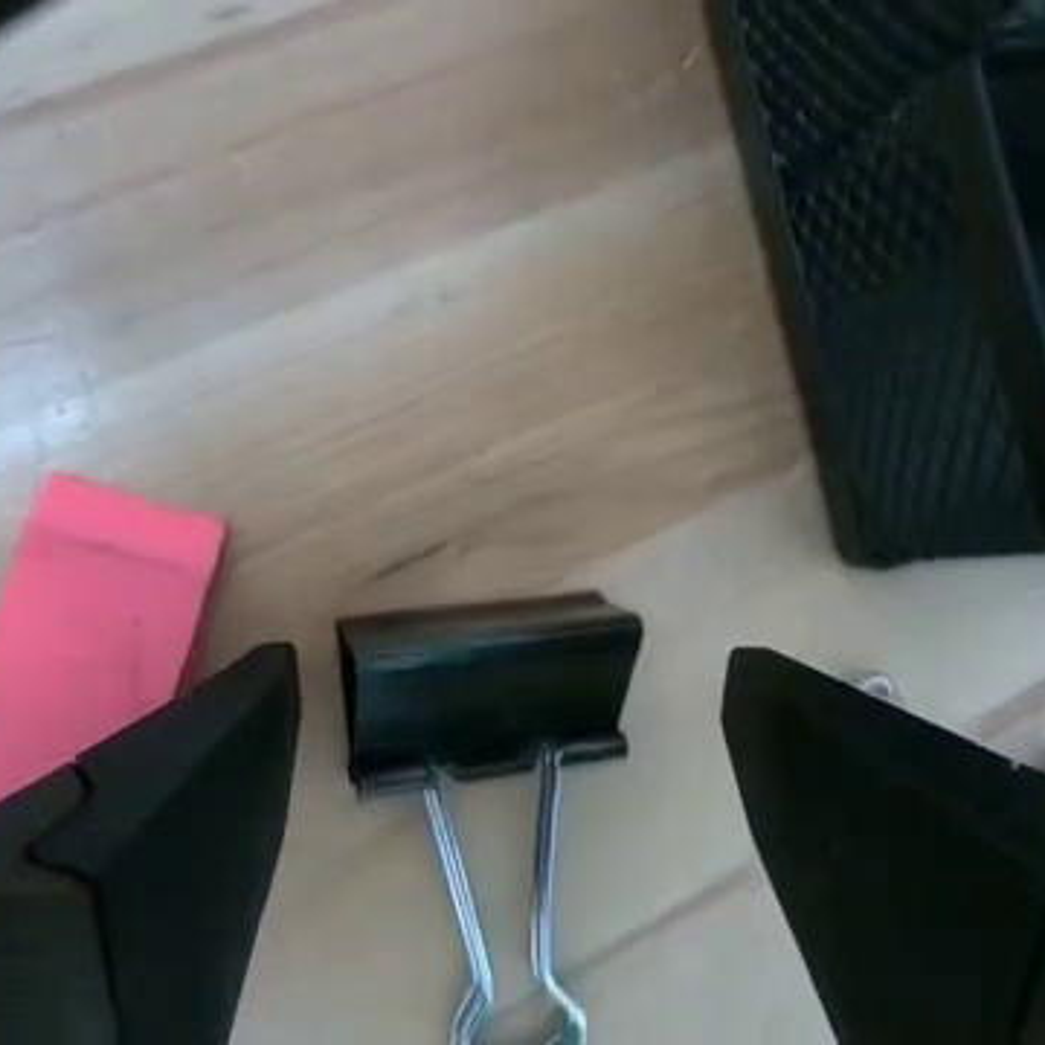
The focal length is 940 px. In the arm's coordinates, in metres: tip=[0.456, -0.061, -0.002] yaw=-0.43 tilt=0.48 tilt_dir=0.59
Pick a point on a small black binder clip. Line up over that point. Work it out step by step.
Small black binder clip: at (486, 674)
Where the gripper would land: (517, 695)
Error right in the picture ~ -0.006 m
Error up in the picture ~ 0.003 m
Picture right, in the arm's axes = (cos(yaw), sin(yaw)) = (cos(-0.43), sin(-0.43)) = (0.909, -0.417)
Picture up, in the arm's axes = (-sin(yaw), cos(yaw)) = (0.417, 0.909)
Move = error right * picture right + error up * picture up = -0.006 * (0.909, -0.417) + 0.003 * (0.417, 0.909) = (-0.004, 0.005) m
New position = tip + move = (0.456, -0.061) + (-0.004, 0.005) = (0.452, -0.056) m
Length of the move = sqrt((-0.004)**2 + 0.005**2) = 0.006 m
Lined up before the move (within 0.02 m)? 0.006 < 0.02, so yes
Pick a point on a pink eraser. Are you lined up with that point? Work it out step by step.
Pink eraser: at (91, 640)
Where the gripper would land: (517, 695)
Error right in the picture ~ -0.047 m
Error up in the picture ~ 0.007 m
Picture right, in the arm's axes = (cos(yaw), sin(yaw)) = (cos(-0.43), sin(-0.43)) = (0.909, -0.417)
Picture up, in the arm's axes = (-sin(yaw), cos(yaw)) = (0.417, 0.909)
Move = error right * picture right + error up * picture up = -0.047 * (0.909, -0.417) + 0.007 * (0.417, 0.909) = (-0.040, 0.026) m
New position = tip + move = (0.456, -0.061) + (-0.040, 0.026) = (0.416, -0.035) m
Length of the move = sqrt((-0.040)**2 + 0.026**2) = 0.048 m
Lined up (within 0.02 m)? 0.048 >= 0.02, so no
